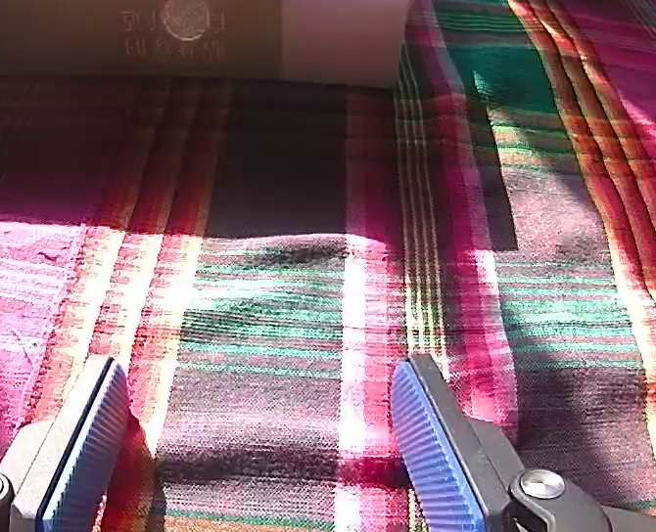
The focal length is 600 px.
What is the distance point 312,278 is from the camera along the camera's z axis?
5.74 inches

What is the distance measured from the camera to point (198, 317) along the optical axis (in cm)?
13.6

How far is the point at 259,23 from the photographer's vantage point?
16.9cm

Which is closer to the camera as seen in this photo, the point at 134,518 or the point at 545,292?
the point at 134,518

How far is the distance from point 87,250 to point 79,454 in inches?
2.85

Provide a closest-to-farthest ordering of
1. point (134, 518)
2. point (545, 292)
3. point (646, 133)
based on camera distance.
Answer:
1. point (134, 518)
2. point (545, 292)
3. point (646, 133)

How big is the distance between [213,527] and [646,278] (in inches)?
5.07

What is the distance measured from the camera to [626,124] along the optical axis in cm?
19.4

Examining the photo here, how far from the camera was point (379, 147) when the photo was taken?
174 millimetres

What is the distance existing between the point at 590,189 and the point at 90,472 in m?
0.156

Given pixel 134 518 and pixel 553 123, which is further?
pixel 553 123

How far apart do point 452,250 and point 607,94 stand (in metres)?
0.106

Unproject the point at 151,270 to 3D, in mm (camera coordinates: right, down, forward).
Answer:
(-43, 1, 143)

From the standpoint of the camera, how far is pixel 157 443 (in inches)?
4.62

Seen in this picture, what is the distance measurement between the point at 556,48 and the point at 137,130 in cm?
16.2

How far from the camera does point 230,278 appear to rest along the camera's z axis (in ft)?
0.472

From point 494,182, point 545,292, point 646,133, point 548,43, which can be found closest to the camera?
point 545,292

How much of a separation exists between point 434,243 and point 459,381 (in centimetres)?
3.9

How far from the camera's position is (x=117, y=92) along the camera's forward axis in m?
0.182

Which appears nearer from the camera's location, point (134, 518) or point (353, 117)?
point (134, 518)

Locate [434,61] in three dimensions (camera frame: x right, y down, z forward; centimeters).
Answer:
(3.9, -7.1, 20.2)

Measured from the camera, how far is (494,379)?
132mm

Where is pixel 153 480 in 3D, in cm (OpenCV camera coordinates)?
(-3.4, 4.4, 11.2)
